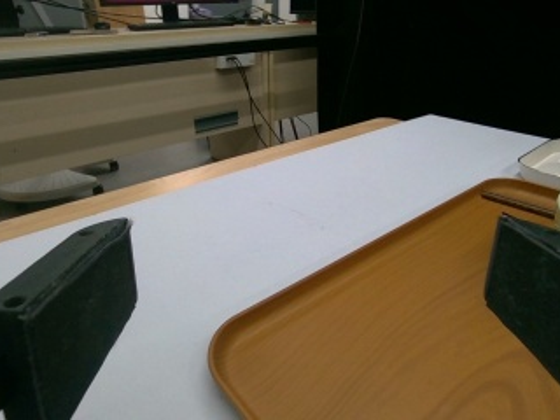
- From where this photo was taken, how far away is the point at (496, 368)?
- approx. 0.2 m
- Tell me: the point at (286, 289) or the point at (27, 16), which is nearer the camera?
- the point at (286, 289)
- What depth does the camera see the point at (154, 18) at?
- approx. 1.7 m
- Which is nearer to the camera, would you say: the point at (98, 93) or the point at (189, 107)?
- the point at (98, 93)
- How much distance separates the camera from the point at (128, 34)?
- approx. 1.2 m
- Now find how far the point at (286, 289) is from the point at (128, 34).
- approx. 1.3 m
